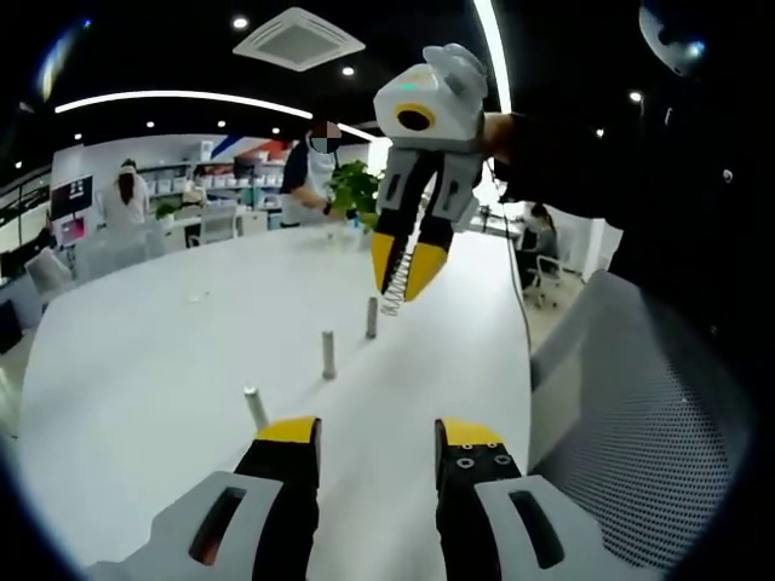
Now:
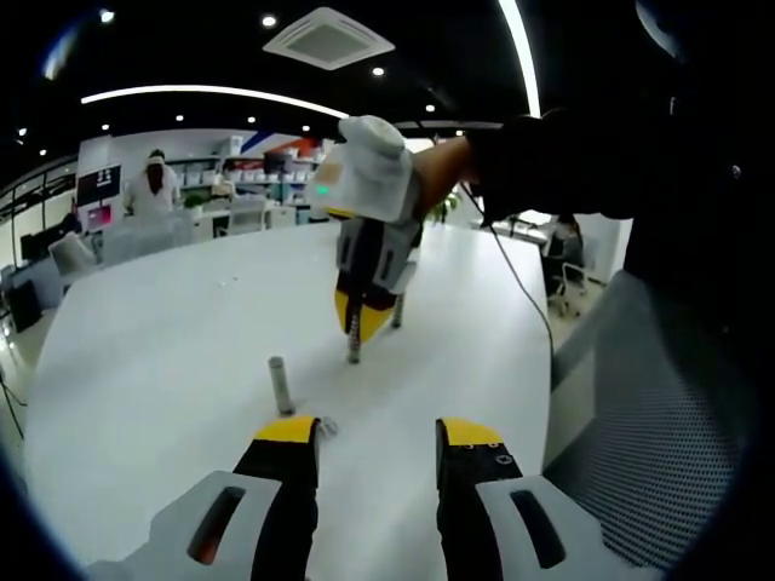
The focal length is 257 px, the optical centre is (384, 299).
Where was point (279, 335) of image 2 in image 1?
[257, 351]
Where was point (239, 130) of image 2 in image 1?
[209, 134]
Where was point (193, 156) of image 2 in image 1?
[164, 163]
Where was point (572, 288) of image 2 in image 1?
[547, 280]
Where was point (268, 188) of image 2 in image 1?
[239, 193]
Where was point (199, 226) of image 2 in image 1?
[171, 236]
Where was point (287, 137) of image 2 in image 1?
[257, 140]
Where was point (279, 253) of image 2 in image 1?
[251, 262]
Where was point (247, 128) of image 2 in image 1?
[217, 133]
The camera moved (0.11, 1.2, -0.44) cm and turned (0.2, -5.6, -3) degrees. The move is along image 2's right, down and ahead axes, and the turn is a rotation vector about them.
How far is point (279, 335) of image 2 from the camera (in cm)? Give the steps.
In image 1: (257, 351)
Lens distortion: too large to triangulate
Depth by eye ~ 31.5 cm
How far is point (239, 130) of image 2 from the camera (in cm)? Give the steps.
In image 1: (209, 134)
Lens distortion: too large to triangulate
Depth by eye ~ 337.9 cm
